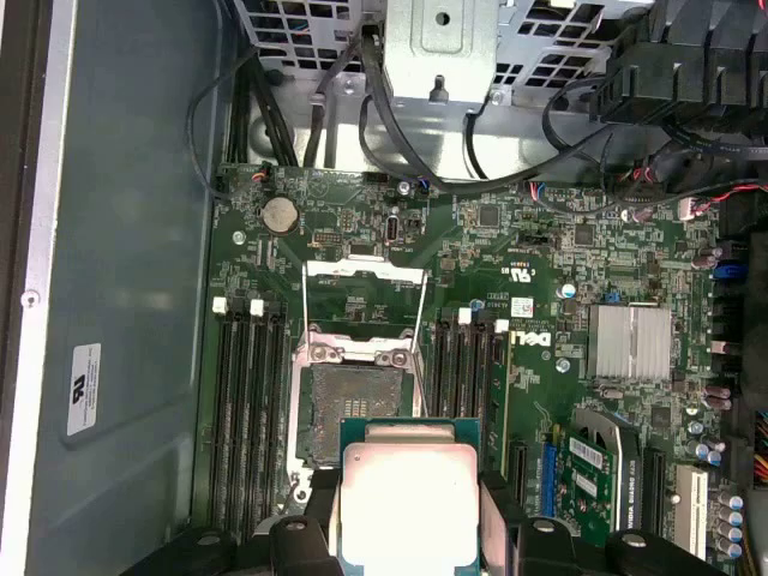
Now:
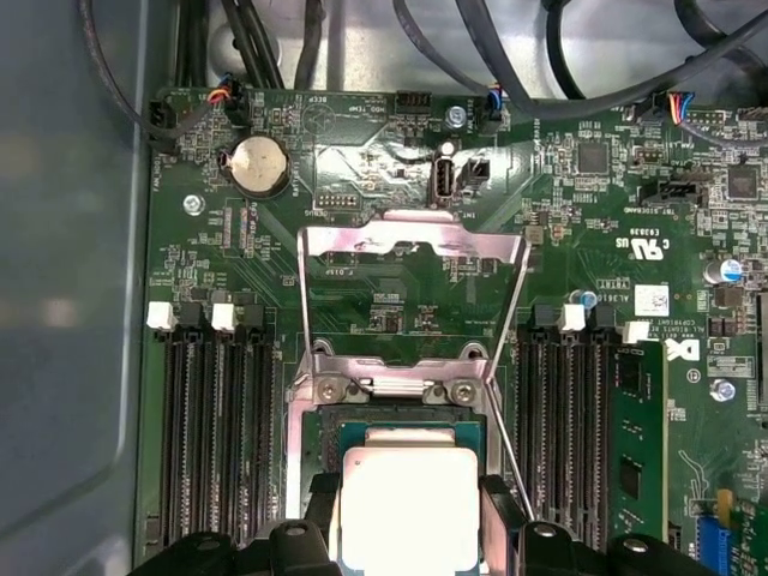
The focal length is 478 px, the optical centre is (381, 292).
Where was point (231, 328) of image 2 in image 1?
[261, 314]
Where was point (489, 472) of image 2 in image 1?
[414, 409]
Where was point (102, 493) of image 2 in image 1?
[182, 408]
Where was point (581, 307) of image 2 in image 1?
[469, 310]
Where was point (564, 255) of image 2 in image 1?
[468, 276]
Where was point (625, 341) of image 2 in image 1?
[495, 331]
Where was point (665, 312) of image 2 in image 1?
[530, 315]
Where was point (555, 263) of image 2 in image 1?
[461, 281]
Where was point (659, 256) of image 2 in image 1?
[528, 279]
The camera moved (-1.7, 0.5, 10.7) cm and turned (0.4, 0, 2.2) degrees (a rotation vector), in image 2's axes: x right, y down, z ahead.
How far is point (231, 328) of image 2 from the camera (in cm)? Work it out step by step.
Same point in image 1: (261, 314)
Lens distortion: small
Without the rotation = (261, 314) rotated by (-0.4, 0, -2.2) degrees = (262, 322)
Disparity in x = 262 - 231 = 31 px
Pixels from centre = 262 - 381 = -119 px
Depth = (focal length · move right - pixels from centre · move ahead) / disparity = (478 · (-1.7) - (-119) · 10.7) / 31 = (-812.6 - (-1273.3)) / 31 = 460.7 / 31 = 14.9 cm
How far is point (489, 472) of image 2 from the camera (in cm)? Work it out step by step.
Same point in image 1: (414, 409)
Lens distortion: small
Without the rotation = (414, 409) rotated by (-0.4, 0, -2.2) degrees = (419, 411)
Disparity in x = 419 - 489 = -70 px
Pixels from centre = 419 - 381 = 38 px
Depth = (focal length · move right - pixels from centre · move ahead) / disparity = (478 · (-1.7) - 38 · 10.7) / (-70) = (-812.6 - 406.6) / (-70) = -1219.2 / (-70) = 17.4 cm
